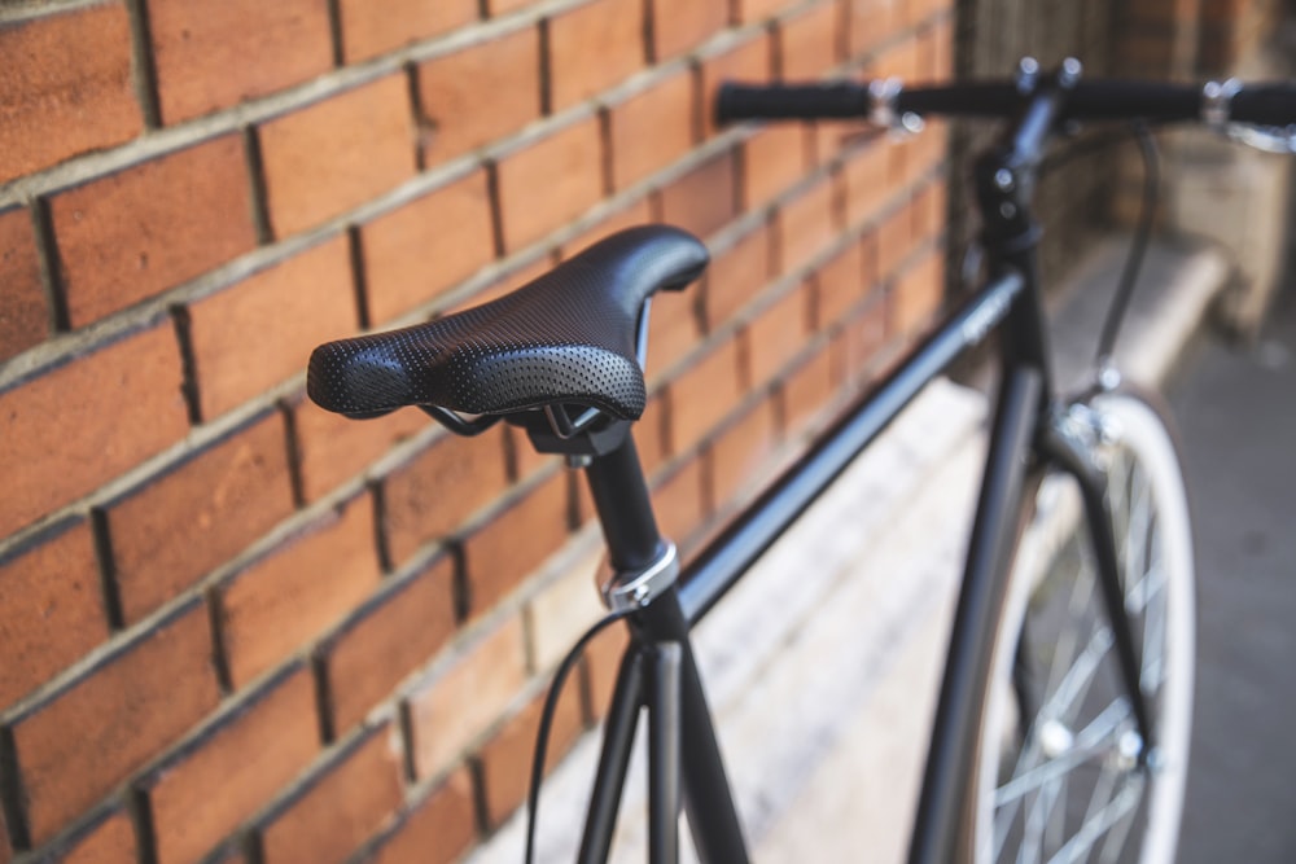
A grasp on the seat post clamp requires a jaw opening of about 0.04 metres.
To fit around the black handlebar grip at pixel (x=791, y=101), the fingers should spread 0.03 metres.
